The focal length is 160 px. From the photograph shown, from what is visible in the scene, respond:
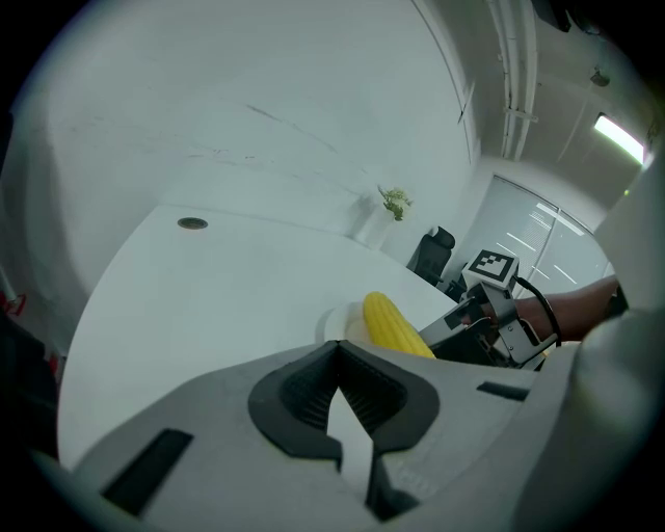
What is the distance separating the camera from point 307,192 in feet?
1.839

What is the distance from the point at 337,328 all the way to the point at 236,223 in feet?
1.252

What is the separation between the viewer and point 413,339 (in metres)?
0.158

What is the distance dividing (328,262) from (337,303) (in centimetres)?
16.7

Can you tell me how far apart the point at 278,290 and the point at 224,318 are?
91 mm

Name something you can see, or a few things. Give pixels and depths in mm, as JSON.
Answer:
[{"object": "little plant", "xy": [392, 202], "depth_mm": 678}, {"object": "corn", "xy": [392, 324], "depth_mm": 181}, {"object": "small dark grommet", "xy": [192, 223], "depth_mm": 282}]

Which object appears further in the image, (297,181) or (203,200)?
(297,181)

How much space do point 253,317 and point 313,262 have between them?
0.218 meters

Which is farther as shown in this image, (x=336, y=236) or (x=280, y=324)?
(x=336, y=236)

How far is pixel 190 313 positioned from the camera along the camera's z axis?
4.99 inches

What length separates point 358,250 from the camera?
2.122ft

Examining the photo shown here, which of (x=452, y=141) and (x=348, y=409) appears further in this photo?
(x=452, y=141)

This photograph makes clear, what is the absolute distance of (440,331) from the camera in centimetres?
17.9

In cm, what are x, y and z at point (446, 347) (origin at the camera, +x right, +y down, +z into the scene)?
(15.2, 11.0, 17.1)

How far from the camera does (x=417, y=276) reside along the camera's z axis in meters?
0.688

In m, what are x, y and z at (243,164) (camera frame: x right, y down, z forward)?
(-0.266, -0.301, 0.382)

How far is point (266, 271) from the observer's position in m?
0.254

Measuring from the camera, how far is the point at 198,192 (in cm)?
34.4
